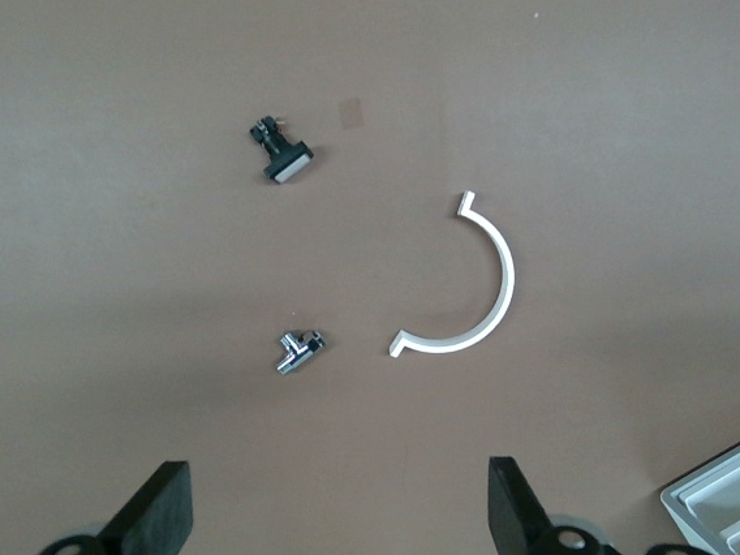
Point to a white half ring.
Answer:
(507, 287)

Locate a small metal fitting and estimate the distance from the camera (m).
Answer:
[298, 351], 0.547 m

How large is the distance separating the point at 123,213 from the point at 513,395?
47.6cm

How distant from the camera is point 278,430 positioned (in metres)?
0.578

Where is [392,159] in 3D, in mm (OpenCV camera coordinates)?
(24, -124, 534)

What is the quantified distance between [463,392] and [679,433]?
10.14 inches

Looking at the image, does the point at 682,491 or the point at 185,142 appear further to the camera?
the point at 682,491

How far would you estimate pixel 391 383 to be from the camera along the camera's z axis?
56.9 centimetres

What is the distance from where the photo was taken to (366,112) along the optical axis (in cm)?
52.7

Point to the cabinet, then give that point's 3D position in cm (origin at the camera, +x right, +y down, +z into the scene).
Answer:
(735, 515), at (40.4, 26.3, 54.9)

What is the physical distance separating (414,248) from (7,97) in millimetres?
456

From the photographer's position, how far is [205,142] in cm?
53.2

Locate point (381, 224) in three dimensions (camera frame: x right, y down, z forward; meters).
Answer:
(0.012, -0.057, 0.544)

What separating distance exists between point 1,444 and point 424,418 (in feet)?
1.602

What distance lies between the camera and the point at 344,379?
0.569 metres

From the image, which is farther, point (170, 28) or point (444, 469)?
point (444, 469)

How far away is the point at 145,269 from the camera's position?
21.72 inches

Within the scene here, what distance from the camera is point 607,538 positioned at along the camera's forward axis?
59.5 cm

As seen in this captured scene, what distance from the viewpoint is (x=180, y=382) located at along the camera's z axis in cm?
57.0
